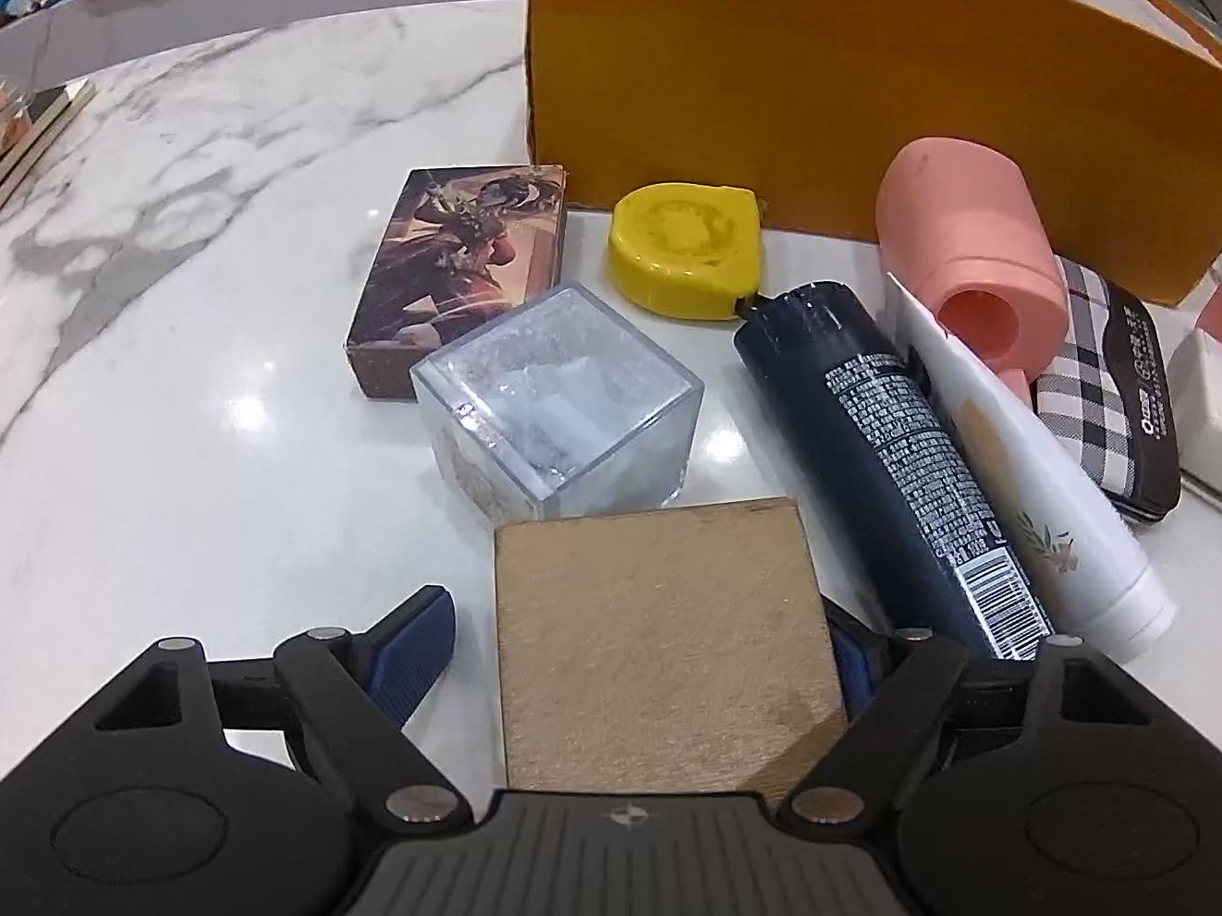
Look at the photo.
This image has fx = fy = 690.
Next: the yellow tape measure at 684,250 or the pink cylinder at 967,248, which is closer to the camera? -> the pink cylinder
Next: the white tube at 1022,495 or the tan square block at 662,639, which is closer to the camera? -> the tan square block
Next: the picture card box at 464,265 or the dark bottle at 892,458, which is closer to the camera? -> the dark bottle
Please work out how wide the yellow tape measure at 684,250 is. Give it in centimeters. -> about 4.7cm
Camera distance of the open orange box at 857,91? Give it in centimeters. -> about 18.8cm
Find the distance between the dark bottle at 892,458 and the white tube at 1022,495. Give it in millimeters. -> about 33mm
